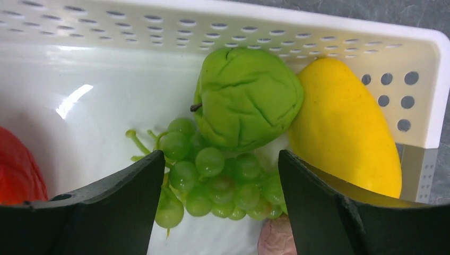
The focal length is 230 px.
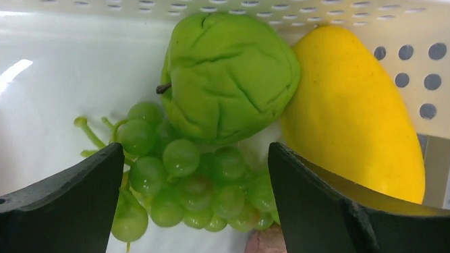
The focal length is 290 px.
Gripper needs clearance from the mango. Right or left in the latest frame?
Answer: Left
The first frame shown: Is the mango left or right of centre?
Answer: Right
